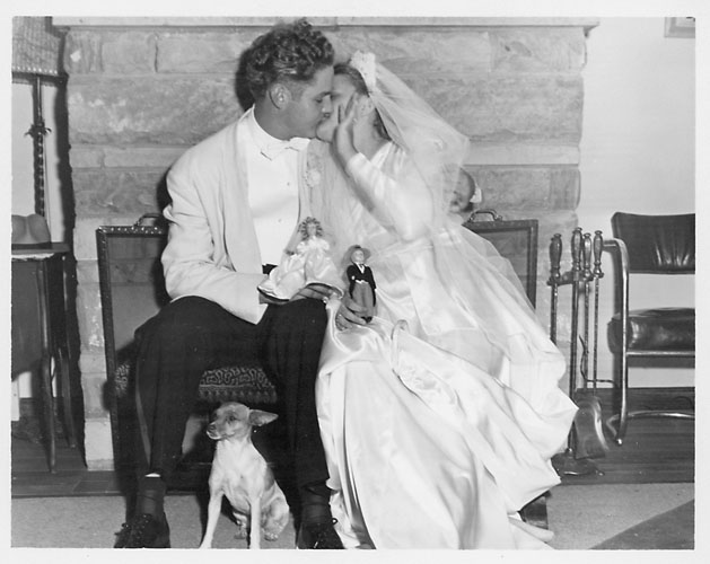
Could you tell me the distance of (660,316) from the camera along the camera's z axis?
4.37m

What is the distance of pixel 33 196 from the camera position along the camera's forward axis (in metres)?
4.52

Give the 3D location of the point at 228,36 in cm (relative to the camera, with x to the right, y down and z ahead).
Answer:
(-55, -106, 402)

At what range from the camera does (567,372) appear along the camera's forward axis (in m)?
4.30

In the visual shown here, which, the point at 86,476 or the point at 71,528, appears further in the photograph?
the point at 86,476

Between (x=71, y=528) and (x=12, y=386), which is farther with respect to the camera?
(x=12, y=386)

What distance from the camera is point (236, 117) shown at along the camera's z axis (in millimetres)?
4094

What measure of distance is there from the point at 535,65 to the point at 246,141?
1.32 meters

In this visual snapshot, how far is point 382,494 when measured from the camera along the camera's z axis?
120 inches

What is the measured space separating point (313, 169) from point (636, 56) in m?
1.73

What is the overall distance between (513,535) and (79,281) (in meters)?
2.25

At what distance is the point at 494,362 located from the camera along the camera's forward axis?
3.45 meters

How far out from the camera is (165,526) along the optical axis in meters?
3.17

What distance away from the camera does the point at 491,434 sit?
3254 mm

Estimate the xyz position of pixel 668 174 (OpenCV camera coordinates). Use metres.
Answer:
(1.47, -0.50, 4.37)

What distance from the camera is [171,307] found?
11.1 feet

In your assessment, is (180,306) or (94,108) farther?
(94,108)

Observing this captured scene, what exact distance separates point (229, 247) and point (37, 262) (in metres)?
0.95

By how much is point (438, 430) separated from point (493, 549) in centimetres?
43

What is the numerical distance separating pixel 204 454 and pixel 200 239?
1.02m

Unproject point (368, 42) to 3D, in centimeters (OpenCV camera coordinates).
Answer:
(6, -104, 404)
